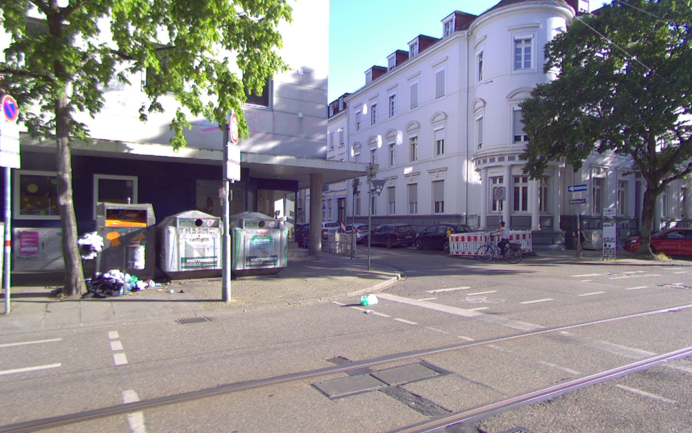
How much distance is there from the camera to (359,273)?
1171 centimetres

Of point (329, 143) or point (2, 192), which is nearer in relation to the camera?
point (2, 192)

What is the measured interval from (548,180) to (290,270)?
1853 cm

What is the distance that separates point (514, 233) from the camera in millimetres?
20961

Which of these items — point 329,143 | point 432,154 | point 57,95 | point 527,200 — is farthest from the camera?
point 329,143

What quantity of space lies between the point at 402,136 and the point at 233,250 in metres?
24.6

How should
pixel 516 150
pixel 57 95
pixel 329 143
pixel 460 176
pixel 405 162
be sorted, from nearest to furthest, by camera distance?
pixel 57 95 < pixel 516 150 < pixel 460 176 < pixel 405 162 < pixel 329 143

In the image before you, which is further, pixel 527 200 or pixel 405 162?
pixel 405 162

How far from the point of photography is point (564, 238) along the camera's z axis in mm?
25959

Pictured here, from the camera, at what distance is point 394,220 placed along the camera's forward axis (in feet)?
111

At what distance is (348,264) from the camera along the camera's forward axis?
14.2 m

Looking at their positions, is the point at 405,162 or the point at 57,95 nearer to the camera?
the point at 57,95

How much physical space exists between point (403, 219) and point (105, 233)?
25.2 m

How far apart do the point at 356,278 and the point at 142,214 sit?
537cm

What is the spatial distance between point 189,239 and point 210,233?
51 centimetres

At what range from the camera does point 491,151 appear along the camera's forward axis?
24.9m

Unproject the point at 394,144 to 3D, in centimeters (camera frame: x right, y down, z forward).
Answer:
(374, -539, 3417)

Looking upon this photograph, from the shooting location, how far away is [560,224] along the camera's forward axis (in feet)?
85.3

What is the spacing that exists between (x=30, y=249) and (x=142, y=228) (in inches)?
158

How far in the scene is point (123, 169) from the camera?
12.8m

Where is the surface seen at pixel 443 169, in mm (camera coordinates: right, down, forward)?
(6362, -2943, 28673)

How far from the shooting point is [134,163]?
12984 millimetres

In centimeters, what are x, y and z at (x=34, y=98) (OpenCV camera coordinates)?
(-689, -250, 938)
